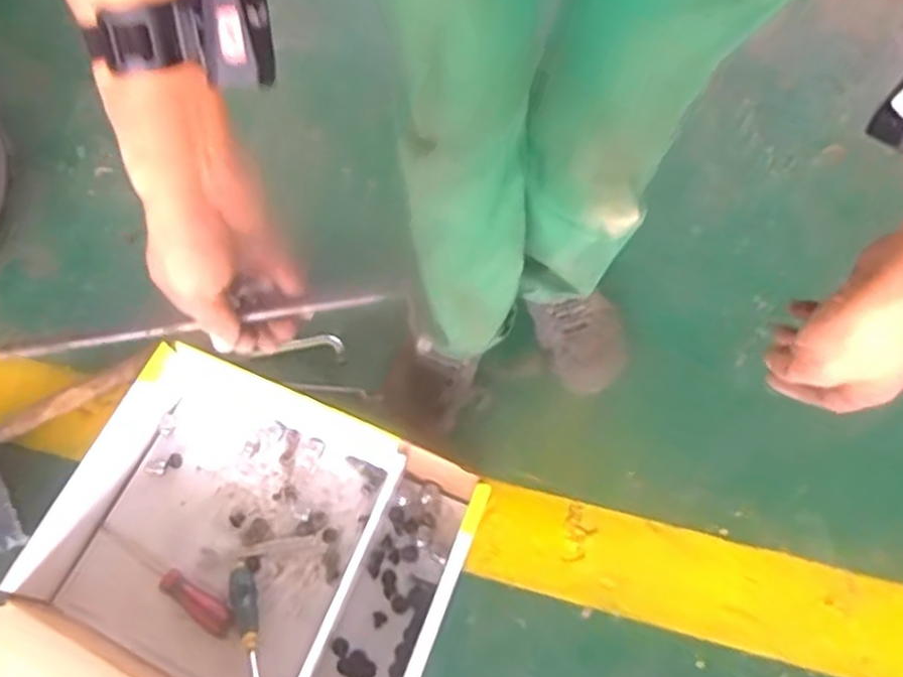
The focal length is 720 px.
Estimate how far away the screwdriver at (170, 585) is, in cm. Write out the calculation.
Opposite edges: (107, 528), (229, 633)
Real size across the line of sight ≈ 19.3 cm
Apparent size = √((229 - 107)² + (633 - 528)²) = 161 px
Distance from the camera = focal length × real size / apparent size = 720 × 19.3 / 161 = 86.3 cm
